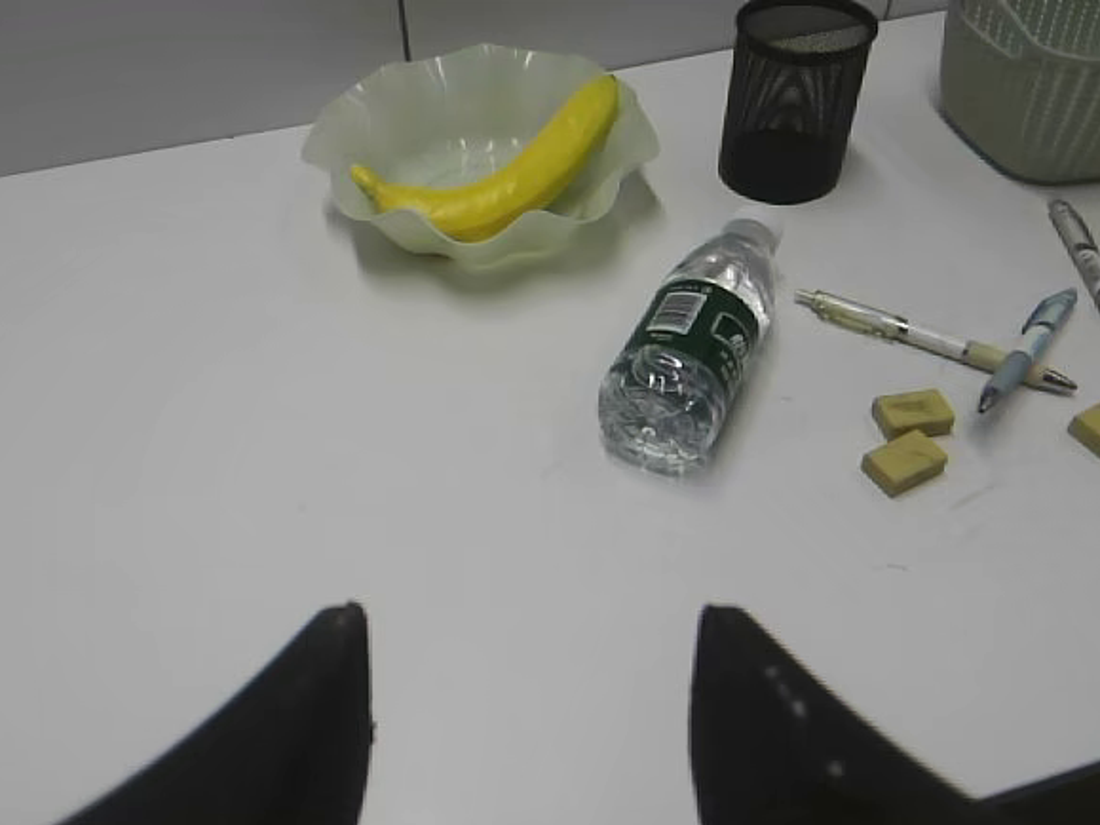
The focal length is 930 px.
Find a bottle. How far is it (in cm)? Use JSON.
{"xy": [669, 388], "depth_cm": 41.9}
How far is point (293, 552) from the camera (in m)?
0.428
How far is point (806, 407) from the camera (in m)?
0.477
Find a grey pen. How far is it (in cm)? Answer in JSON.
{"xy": [1049, 314], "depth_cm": 49.0}
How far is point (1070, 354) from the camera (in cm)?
49.3
